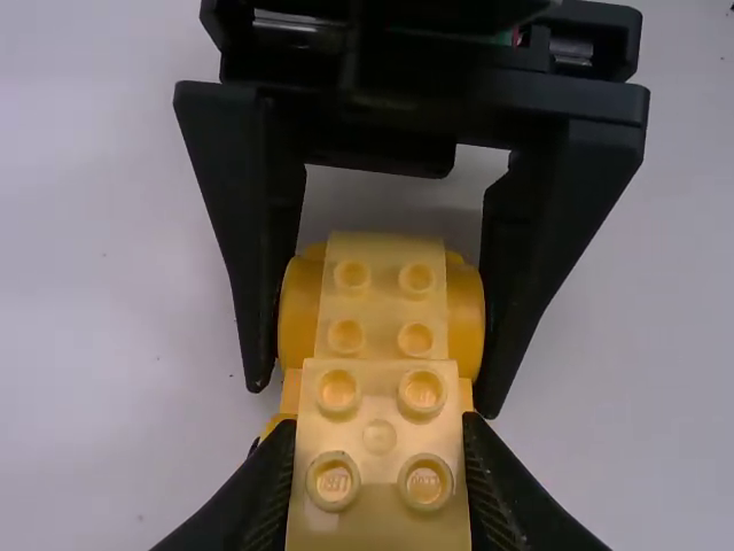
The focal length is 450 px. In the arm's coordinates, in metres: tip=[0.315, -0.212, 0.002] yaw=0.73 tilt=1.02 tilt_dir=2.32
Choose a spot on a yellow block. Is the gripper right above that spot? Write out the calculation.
Yellow block: pixel (379, 441)
Going straight down, the gripper lands at: (379, 442)
Error right in the image ~ 0.000 m
Error up in the image ~ -0.003 m
Image right, in the arm's axes = (cos(yaw), sin(yaw)) = (cos(0.73), sin(0.73)) = (0.745, 0.667)
Image up, in the arm's axes = (-sin(yaw), cos(yaw)) = (-0.667, 0.745)
Move = error right * image right + error up * image up = 0.000 * (0.745, 0.667) + (-0.003) * (-0.667, 0.745) = (0.002, -0.002) m
Target = tip + move = (0.315, -0.212) + (0.002, -0.002) = (0.317, -0.214) m
Distance to move = sqrt(0.002**2 + (-0.002)**2) = 0.003 m
Lined up (within 0.02 m)? 0.003 < 0.02, so yes
